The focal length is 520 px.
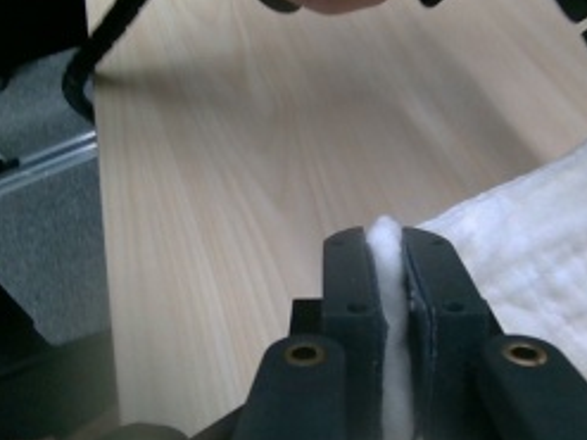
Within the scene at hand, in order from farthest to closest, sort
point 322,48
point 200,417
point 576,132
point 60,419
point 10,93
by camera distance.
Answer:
point 10,93 → point 60,419 → point 322,48 → point 576,132 → point 200,417

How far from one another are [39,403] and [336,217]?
254 millimetres

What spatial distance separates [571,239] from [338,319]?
0.265 ft

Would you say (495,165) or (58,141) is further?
(58,141)

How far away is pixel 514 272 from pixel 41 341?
0.41 metres

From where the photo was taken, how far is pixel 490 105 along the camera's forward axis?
0.21 meters

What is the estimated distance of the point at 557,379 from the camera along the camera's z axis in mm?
59

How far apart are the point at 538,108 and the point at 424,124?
4.5cm

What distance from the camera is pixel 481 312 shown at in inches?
2.80

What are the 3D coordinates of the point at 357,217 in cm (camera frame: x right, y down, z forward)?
(2.4, -0.1, 19.0)

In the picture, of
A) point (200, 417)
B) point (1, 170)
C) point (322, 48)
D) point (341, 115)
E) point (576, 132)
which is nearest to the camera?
point (200, 417)

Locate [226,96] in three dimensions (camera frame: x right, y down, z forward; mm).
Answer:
(-30, -58, 248)

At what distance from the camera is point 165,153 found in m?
0.23

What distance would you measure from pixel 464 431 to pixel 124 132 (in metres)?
0.22

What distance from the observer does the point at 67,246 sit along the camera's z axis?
1.09 metres

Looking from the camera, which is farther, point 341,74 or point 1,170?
point 1,170

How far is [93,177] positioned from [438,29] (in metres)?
1.07

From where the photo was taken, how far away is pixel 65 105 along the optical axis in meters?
1.35

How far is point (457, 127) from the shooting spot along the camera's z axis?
0.20 meters

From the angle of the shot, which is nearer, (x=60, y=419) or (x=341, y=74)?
(x=341, y=74)

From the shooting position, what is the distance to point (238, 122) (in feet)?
0.77

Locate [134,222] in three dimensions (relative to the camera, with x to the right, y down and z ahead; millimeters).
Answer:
(-64, 1, 215)

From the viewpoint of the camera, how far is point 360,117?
220 mm
